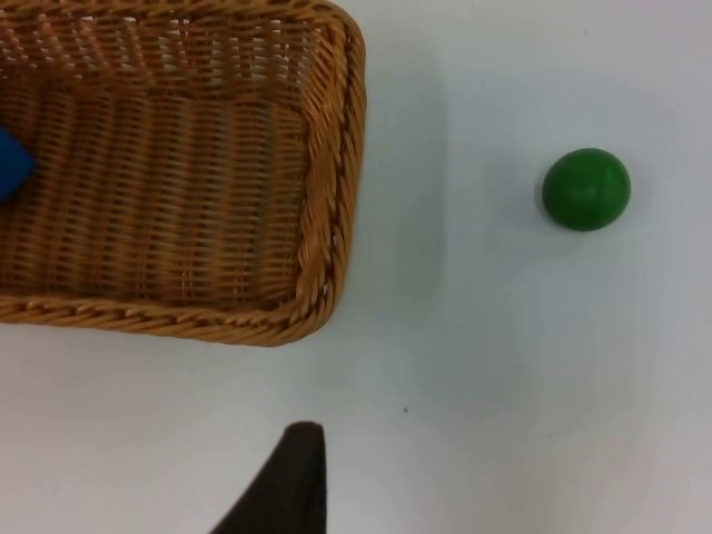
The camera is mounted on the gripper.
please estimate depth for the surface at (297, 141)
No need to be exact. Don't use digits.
Thirty-nine centimetres
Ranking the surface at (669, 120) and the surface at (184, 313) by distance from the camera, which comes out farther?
The surface at (669, 120)
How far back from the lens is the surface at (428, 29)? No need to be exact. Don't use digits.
Forty-two centimetres
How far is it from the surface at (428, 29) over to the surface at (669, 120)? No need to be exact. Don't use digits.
Fifteen centimetres
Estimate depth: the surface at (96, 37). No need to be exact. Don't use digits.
Thirty-eight centimetres
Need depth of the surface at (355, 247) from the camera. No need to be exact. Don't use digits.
Thirty-eight centimetres
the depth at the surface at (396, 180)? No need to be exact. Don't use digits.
Thirty-nine centimetres
